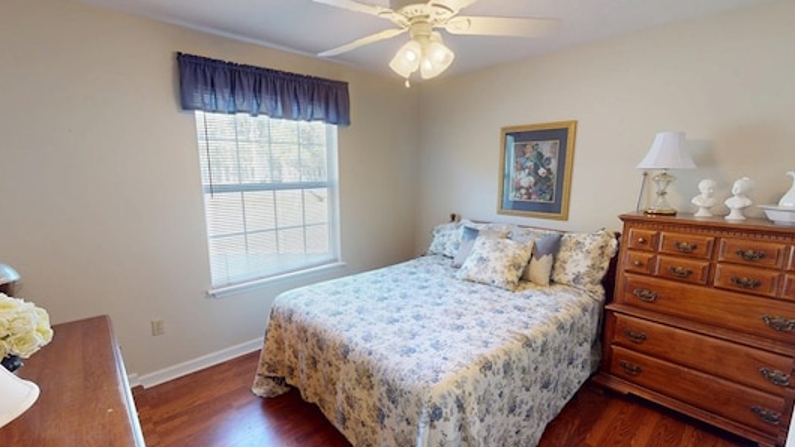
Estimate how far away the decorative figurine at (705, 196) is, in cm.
204.7
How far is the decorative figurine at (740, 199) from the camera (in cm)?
194.2
